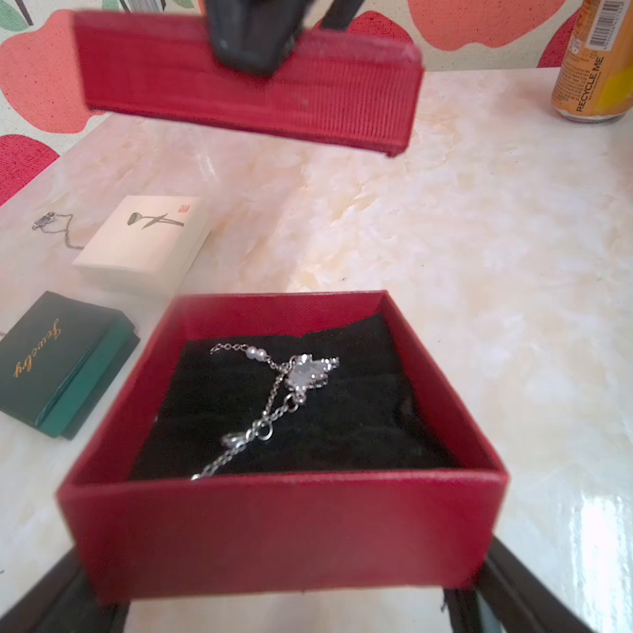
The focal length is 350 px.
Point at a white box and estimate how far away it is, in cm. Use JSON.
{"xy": [139, 253], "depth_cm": 28.9}
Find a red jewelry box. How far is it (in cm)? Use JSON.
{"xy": [160, 550], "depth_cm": 5.9}
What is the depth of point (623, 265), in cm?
23.4
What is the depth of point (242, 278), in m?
0.299
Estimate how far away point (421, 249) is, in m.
0.278
